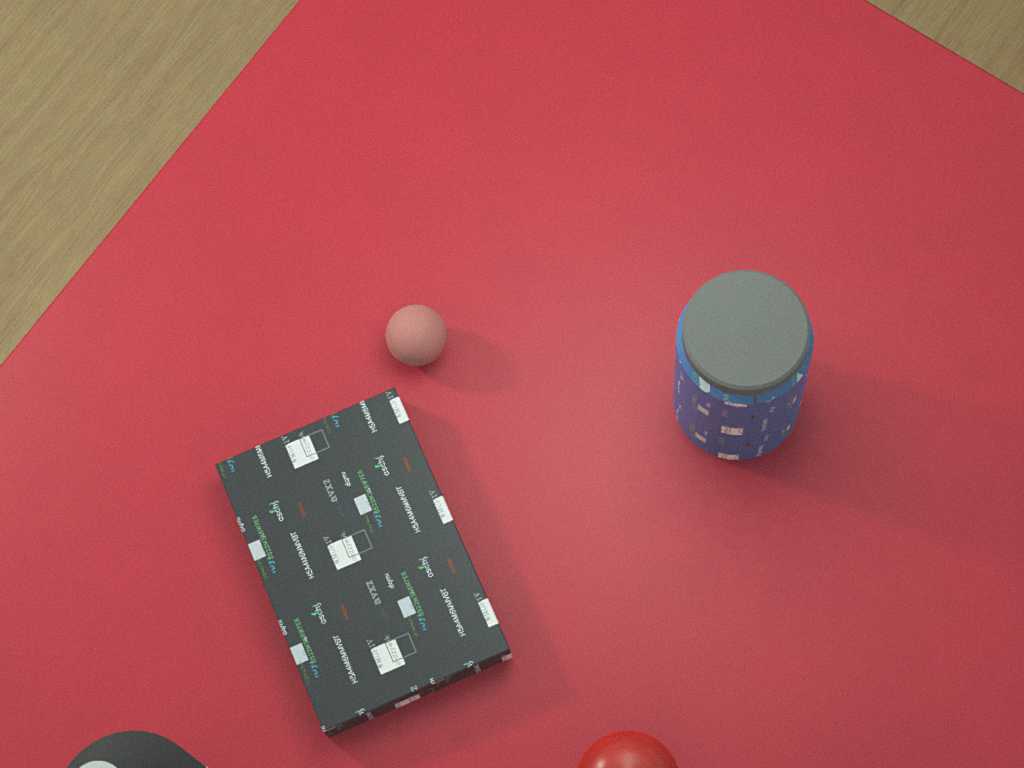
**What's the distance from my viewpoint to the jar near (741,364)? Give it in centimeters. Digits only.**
137

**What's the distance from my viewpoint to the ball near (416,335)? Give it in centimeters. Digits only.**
151

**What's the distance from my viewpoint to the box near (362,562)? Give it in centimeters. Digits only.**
147

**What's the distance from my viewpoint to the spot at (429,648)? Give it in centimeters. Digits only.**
145

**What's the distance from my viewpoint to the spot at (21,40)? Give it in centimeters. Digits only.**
270

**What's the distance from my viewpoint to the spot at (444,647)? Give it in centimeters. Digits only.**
145

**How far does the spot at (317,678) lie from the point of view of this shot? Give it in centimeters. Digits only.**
145

